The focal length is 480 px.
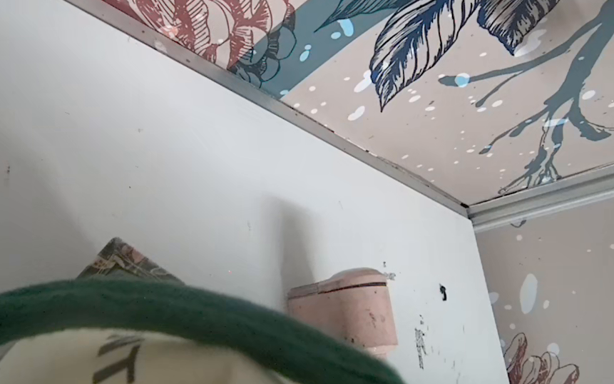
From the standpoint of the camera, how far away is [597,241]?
0.889 metres

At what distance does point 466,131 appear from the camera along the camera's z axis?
2.439 ft

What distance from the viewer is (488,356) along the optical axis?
81.8 cm

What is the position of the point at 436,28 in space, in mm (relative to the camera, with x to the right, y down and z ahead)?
(135, -166, 534)

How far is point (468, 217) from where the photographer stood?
100.5 cm

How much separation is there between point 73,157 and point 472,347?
656mm

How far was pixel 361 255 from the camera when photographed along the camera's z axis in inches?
23.68

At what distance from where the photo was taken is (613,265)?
869 mm

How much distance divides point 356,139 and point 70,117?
0.457 meters

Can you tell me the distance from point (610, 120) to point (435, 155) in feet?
0.776

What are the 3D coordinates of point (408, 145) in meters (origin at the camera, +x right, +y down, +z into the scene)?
(0.146, -0.069, 0.753)

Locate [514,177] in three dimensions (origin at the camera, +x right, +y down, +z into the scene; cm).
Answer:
(35.2, -2.8, 90.3)

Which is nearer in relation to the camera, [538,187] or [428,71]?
[428,71]

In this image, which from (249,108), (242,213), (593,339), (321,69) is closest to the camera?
(242,213)

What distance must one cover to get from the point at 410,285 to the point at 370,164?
0.167 metres

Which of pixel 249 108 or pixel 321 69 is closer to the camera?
pixel 249 108

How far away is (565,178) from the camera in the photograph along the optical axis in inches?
36.12

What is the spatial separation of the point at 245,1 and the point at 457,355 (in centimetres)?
54.6

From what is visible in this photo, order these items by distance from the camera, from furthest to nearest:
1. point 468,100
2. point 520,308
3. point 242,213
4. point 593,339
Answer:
1. point 520,308
2. point 593,339
3. point 468,100
4. point 242,213

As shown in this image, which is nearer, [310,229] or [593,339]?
[310,229]

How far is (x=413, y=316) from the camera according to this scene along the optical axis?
2.162 feet

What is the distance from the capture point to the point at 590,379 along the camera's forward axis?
0.856 meters

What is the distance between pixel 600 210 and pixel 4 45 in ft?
3.026
